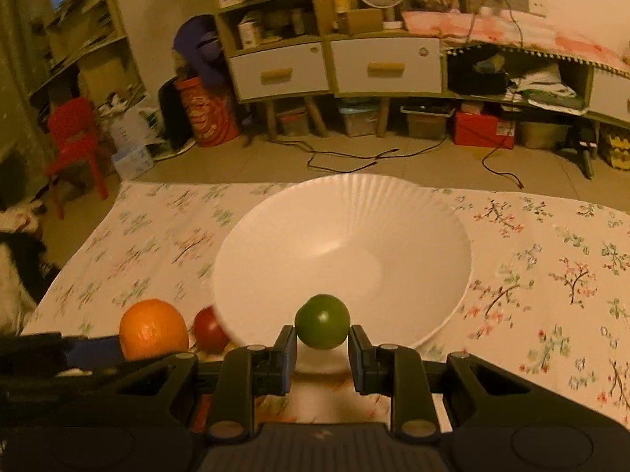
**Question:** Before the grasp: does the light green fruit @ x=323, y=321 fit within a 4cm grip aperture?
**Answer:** yes

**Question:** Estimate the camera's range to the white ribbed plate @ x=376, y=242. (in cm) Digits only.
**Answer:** 29.5

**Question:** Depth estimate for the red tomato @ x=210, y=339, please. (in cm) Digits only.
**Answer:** 23.8

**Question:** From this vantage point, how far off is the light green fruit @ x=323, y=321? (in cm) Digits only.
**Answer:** 14.4

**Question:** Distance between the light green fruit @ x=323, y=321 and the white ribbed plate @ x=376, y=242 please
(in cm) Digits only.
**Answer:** 16.5

